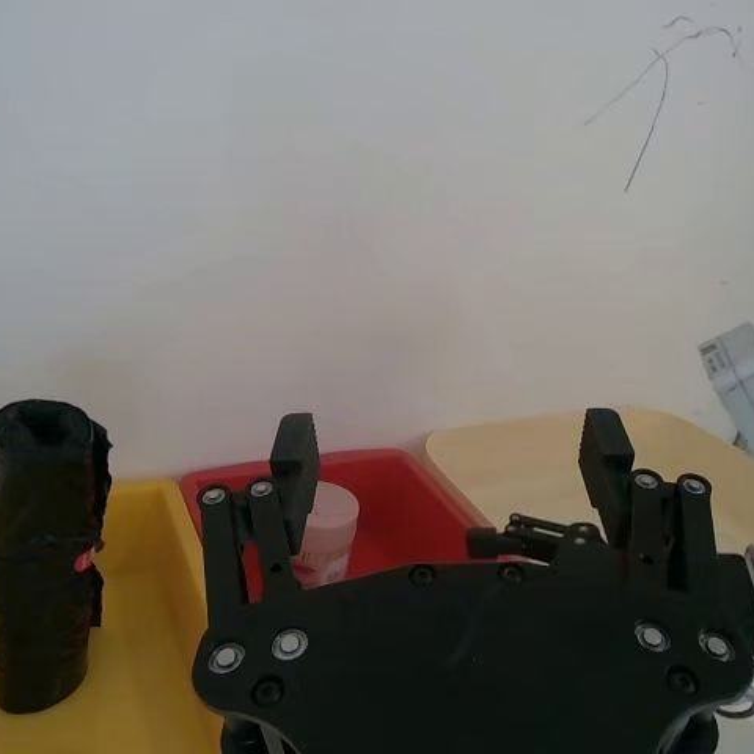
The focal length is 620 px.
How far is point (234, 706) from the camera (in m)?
0.100
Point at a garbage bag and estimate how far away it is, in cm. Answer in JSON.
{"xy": [47, 479], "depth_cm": 27.7}
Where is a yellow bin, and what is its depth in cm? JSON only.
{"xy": [135, 702], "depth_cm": 34.0}
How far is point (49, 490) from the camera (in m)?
0.278
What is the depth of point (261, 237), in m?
0.383
